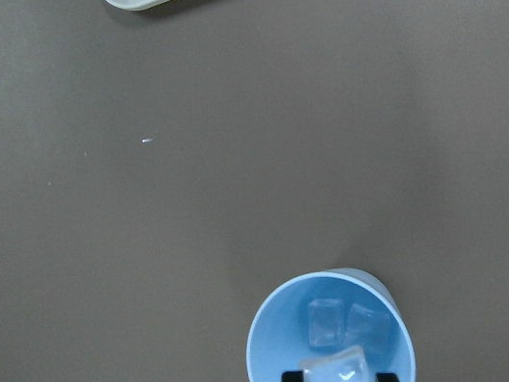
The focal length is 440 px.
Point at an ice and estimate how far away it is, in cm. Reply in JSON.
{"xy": [326, 331], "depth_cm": 27.3}
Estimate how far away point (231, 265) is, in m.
0.30
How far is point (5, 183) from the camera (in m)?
0.35
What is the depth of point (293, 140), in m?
0.30
